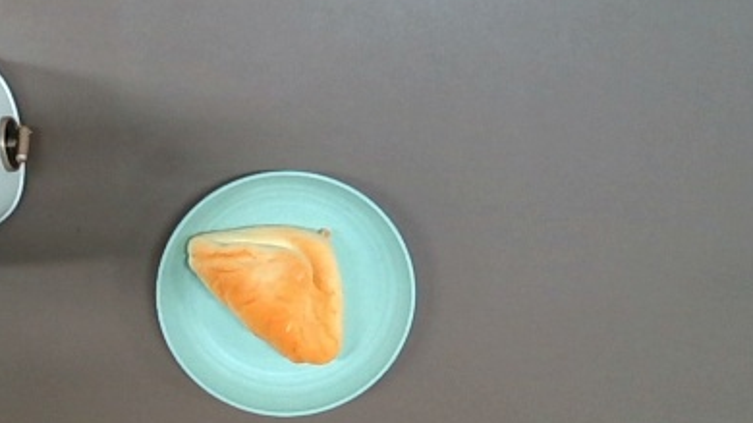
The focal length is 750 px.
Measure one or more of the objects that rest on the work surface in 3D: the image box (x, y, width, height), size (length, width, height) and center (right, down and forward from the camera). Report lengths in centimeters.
1. light green plate: [156, 172, 259, 243], [19.6, 19.2, 1.7], [-7.2, 6.6, 58.4] cm

